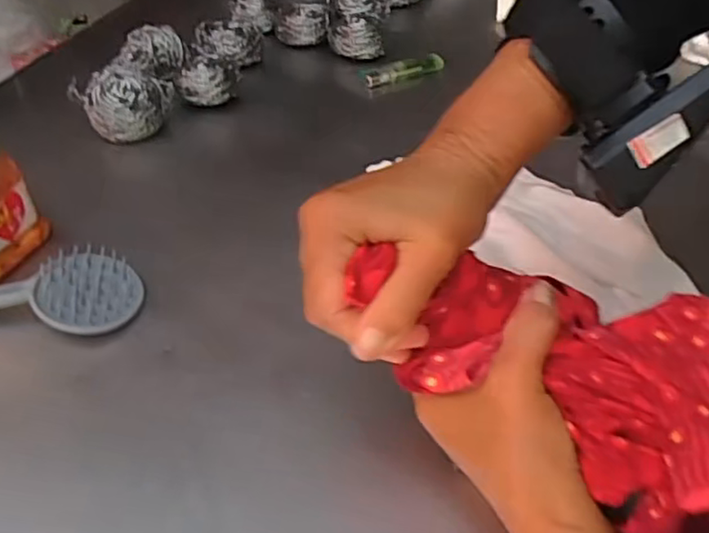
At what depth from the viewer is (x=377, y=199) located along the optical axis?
0.854 feet

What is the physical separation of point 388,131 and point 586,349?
32.8 centimetres

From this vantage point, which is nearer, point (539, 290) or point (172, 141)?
point (539, 290)

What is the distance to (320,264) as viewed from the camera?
263mm

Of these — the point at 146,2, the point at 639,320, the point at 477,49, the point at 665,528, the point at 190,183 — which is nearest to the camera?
the point at 665,528

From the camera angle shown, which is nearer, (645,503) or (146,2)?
(645,503)

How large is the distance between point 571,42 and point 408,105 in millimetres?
356

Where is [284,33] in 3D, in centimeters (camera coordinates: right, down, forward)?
(-7.7, -25.8, 72.3)

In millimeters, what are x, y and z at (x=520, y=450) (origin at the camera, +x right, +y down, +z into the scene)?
(68, 75, 267)

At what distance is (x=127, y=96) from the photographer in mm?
565

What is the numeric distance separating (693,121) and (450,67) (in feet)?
1.366

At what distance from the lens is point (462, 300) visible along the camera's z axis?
0.927 ft

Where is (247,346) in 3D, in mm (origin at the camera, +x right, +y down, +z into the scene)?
(-67, 49, 404)

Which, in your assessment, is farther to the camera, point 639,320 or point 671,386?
point 639,320

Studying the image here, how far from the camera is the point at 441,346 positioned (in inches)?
11.52

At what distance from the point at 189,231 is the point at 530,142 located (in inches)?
11.57

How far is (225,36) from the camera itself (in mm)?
669

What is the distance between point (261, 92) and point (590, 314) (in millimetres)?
428

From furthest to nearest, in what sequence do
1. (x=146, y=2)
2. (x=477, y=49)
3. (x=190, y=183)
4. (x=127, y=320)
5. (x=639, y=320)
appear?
(x=146, y=2)
(x=477, y=49)
(x=190, y=183)
(x=127, y=320)
(x=639, y=320)

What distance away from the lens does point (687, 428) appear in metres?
0.255

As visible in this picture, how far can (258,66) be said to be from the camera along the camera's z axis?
0.697 metres

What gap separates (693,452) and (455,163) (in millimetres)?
146

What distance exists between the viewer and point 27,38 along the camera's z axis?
1446 millimetres
